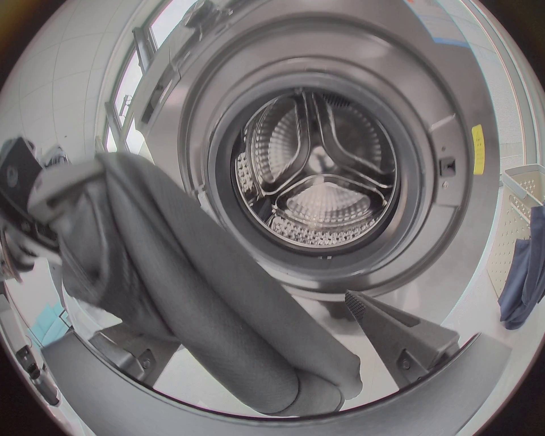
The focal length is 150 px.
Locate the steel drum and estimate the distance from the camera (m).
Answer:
(317, 171), 0.436 m

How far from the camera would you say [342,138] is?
35.7cm

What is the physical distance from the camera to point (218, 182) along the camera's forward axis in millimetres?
246

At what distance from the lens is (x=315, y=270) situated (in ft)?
0.862

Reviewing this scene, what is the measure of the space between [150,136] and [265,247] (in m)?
0.365

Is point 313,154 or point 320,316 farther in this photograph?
point 313,154

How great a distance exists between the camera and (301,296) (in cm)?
30.6

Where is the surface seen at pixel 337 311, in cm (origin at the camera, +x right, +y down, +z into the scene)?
(14.9, 21.4, 28.5)

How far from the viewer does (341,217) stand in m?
0.470

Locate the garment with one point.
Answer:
(226, 306)

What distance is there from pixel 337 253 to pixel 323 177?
0.256 m

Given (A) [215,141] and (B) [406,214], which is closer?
(B) [406,214]

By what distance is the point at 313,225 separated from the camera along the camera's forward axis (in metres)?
0.512

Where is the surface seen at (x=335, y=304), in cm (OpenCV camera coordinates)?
(13.5, 18.7, 27.4)

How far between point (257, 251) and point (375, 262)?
0.215 m

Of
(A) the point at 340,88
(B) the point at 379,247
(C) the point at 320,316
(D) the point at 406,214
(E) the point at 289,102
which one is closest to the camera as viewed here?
(A) the point at 340,88

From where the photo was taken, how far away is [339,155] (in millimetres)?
381

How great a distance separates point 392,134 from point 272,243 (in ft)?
0.955

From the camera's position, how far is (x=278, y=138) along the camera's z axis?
0.446 meters
